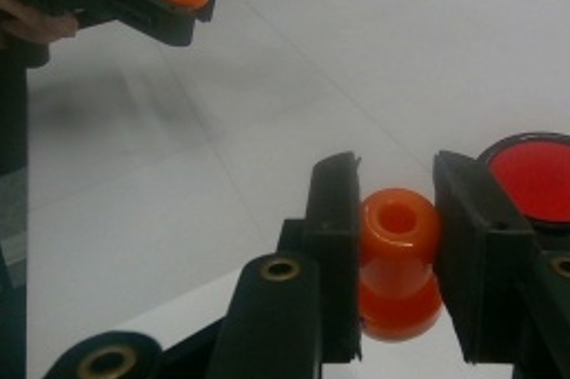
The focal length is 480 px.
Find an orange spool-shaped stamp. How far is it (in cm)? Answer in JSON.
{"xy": [398, 293], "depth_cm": 9.5}
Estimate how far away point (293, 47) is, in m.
0.38
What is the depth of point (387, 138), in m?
0.28
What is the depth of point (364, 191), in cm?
25.1
